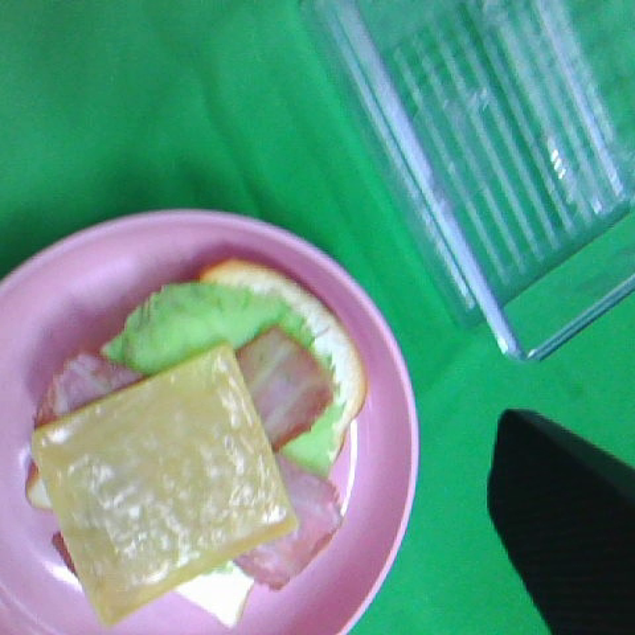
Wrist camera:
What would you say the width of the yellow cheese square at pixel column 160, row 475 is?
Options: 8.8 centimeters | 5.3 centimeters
8.8 centimeters
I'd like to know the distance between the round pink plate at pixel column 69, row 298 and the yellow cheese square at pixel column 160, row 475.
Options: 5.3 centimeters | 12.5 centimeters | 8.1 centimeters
8.1 centimeters
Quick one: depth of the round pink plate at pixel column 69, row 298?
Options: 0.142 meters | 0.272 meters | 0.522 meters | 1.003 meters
0.272 meters
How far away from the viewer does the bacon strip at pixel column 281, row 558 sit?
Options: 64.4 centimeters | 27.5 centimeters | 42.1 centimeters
27.5 centimeters
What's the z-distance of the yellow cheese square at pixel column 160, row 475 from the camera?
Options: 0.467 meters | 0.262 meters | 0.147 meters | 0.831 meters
0.262 meters
